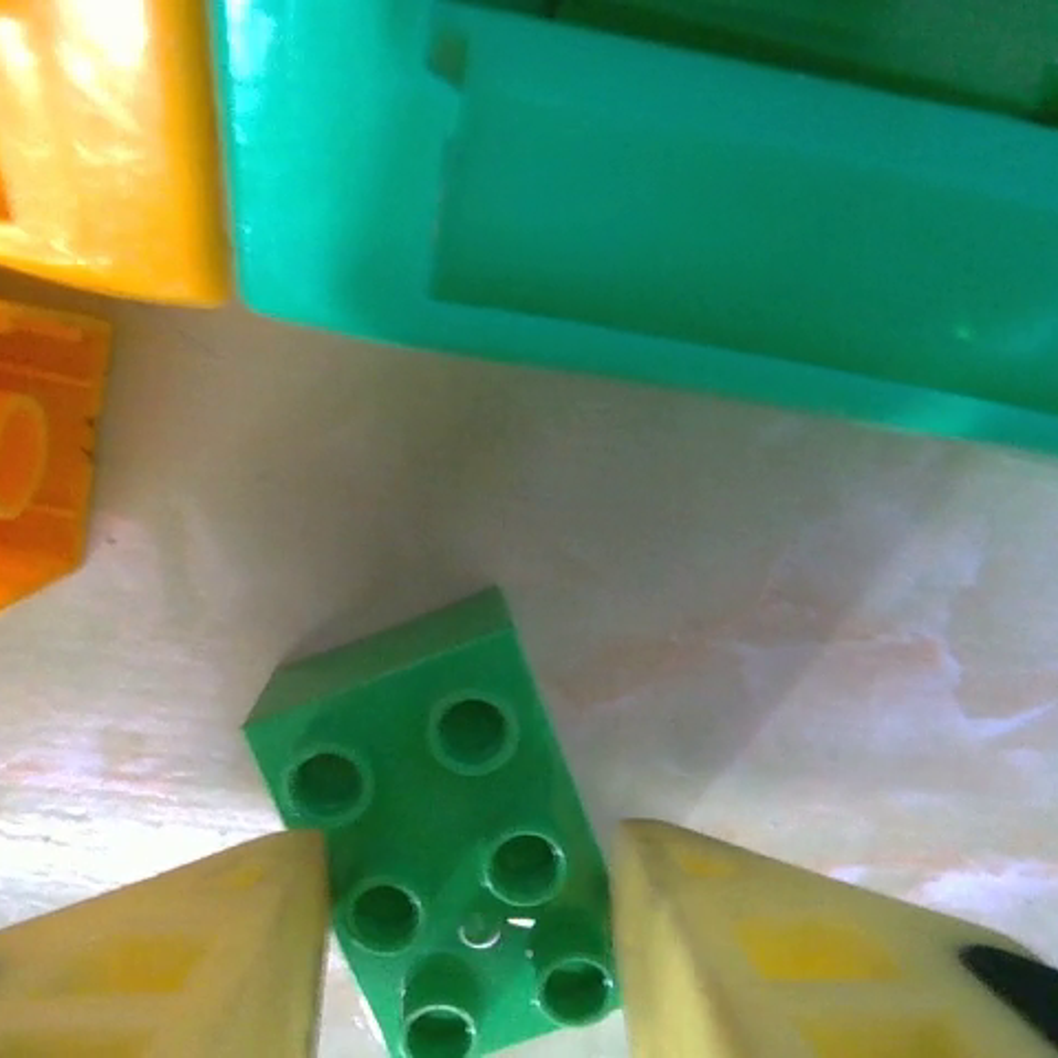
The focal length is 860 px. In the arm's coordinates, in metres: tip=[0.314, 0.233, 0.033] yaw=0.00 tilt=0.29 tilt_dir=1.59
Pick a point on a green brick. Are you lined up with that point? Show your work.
Green brick: pixel (437, 847)
Going straight down, the gripper lands at: (469, 866)
Error right in the image ≈ -0.003 m
Error up in the image ≈ 0.003 m
Image right, in the arm's axes = (cos(yaw), sin(yaw)) = (cos(0.00), sin(0.00)) = (1.000, 0.000)
Image up, in the arm's axes = (-sin(yaw), cos(yaw)) = (0.000, 1.000)
Move = error right × image right + error up × image up = -0.003 × (1.000, 0.000) + 0.003 × (0.000, 1.000) = (-0.003, 0.003) m
Target = tip + move = (0.314, 0.233) + (-0.003, 0.003) = (0.311, 0.236) m
Distance to move = √((-0.003)² + 0.003²) = 0.004 m
Lined up (within 0.02 m)? 0.004 < 0.02, so yes
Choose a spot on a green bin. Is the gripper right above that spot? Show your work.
Green bin: pixel (735, 245)
Going straight down, the gripper lands at: (469, 866)
Error right in the image ≈ 0.022 m
Error up in the image ≈ 0.060 m
Image right, in the arm's axes = (cos(yaw), sin(yaw)) = (cos(0.00), sin(0.00)) = (1.000, 0.000)
Image up, in the arm's axes = (-sin(yaw), cos(yaw)) = (0.000, 1.000)
Move = error right × image right + error up × image up = 0.022 × (1.000, 0.000) + 0.060 × (0.000, 1.000) = (0.022, 0.060) m
Target = tip + move = (0.314, 0.233) + (0.022, 0.060) = (0.336, 0.293) m
Distance to move = √(0.022² + 0.060²) = 0.064 m
Lined up (within 0.02 m)? 0.064 ≥ 0.02, so no
